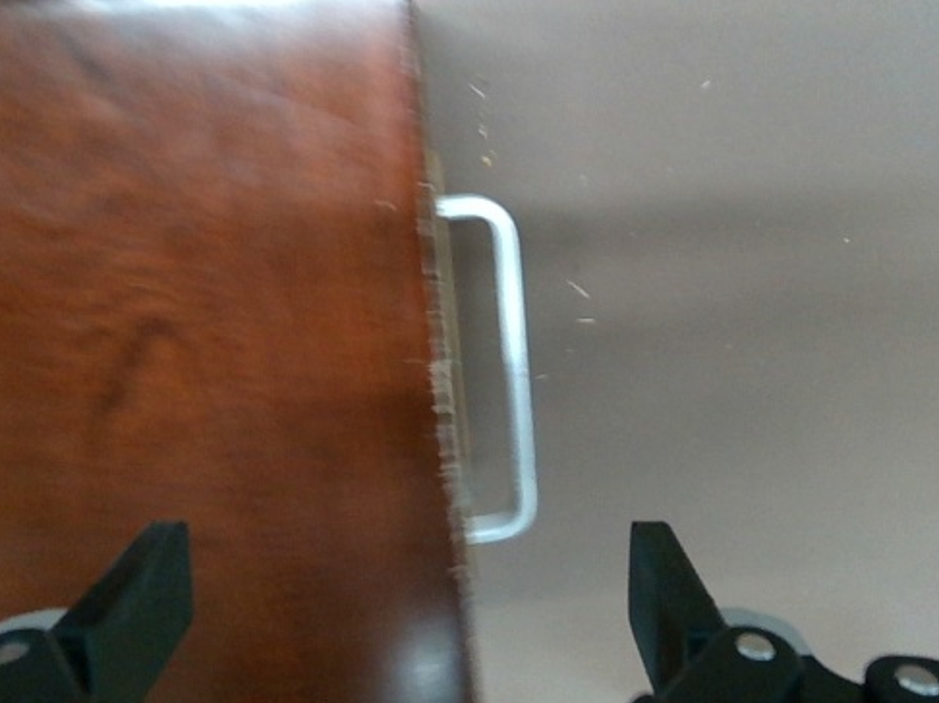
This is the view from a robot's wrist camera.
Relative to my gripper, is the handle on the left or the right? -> Right.
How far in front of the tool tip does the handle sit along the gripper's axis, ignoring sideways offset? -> Roughly 14.0 inches.
